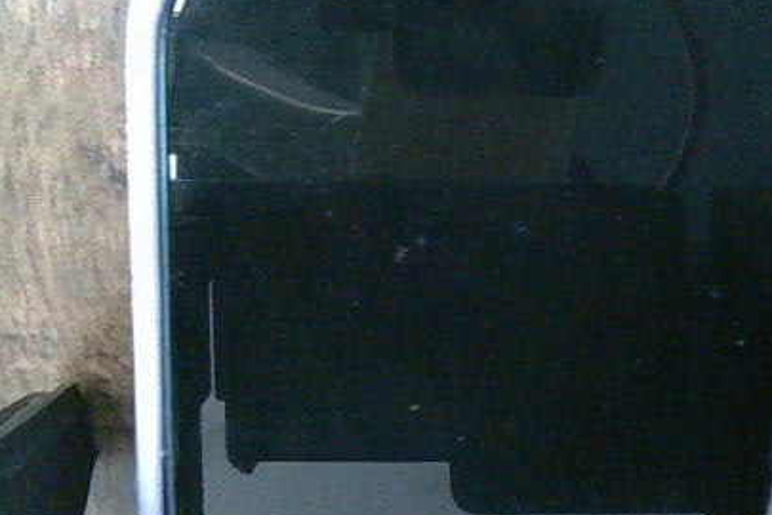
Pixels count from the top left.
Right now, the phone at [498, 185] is 0.036 m from the gripper tips.
